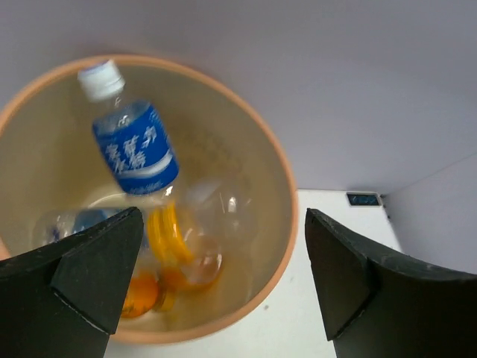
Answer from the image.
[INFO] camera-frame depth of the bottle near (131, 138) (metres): 0.241
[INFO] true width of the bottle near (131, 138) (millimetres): 56
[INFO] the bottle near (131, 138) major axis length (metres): 0.131
